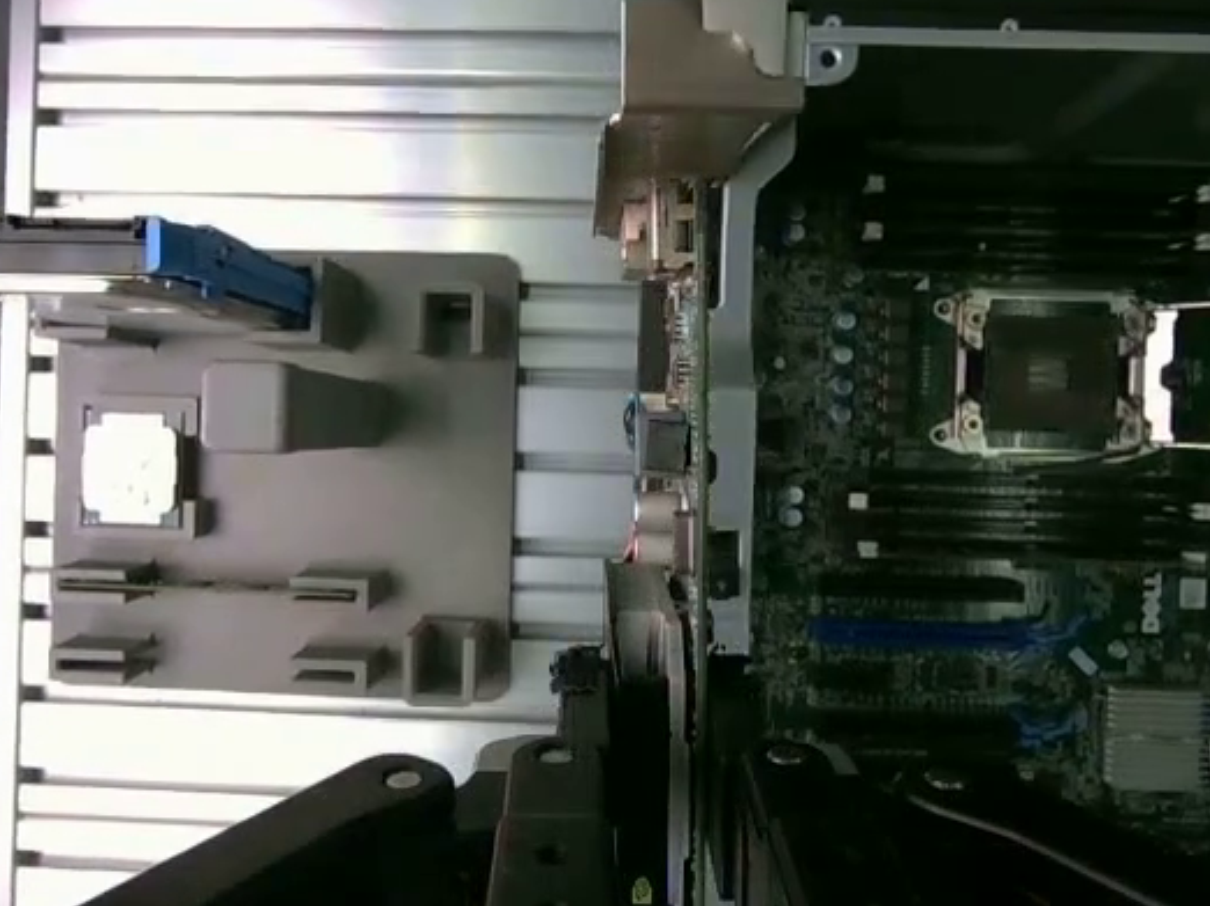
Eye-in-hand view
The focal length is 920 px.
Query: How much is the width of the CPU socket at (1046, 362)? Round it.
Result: 3 inches
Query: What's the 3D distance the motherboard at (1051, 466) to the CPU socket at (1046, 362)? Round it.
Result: 2 inches
